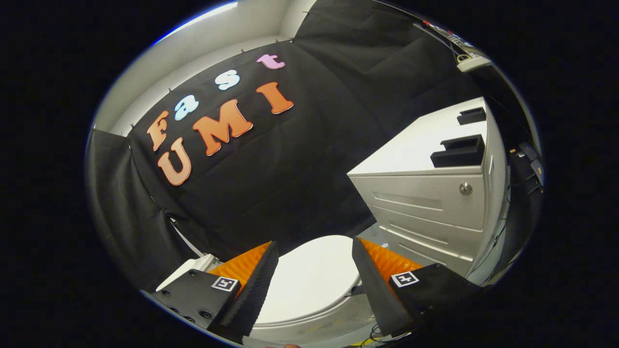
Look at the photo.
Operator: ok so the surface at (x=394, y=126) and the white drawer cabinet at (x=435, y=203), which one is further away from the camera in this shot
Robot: That would be the surface at (x=394, y=126).
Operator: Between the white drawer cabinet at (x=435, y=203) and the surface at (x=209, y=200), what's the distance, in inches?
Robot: That's roughly 47.7 inches.
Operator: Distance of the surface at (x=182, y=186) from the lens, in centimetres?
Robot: Maybe 87.0 centimetres.
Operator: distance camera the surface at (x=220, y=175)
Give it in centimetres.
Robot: About 95.3 centimetres from the camera.
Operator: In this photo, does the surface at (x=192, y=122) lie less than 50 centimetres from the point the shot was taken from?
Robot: nope
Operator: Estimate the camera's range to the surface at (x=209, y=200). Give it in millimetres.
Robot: 940 millimetres or so.
